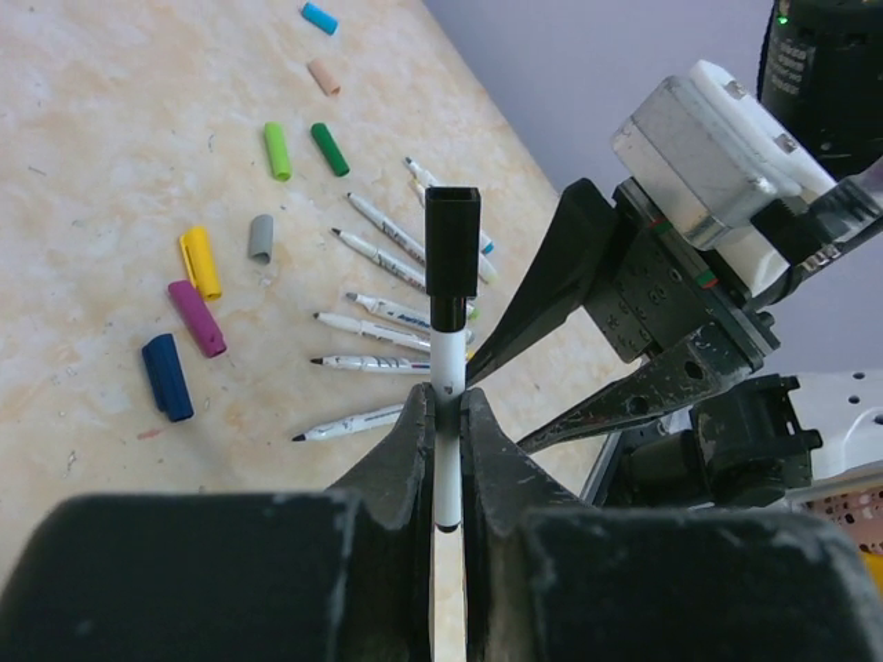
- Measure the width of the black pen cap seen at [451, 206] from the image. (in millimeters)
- 12 mm
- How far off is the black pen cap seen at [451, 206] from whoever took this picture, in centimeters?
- 11.7 cm
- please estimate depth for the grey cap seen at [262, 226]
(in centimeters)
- 32.7 cm
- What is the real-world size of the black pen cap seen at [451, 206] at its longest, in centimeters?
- 2.5 cm
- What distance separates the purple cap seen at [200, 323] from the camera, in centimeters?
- 27.2 cm
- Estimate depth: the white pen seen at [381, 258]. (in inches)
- 15.3 in
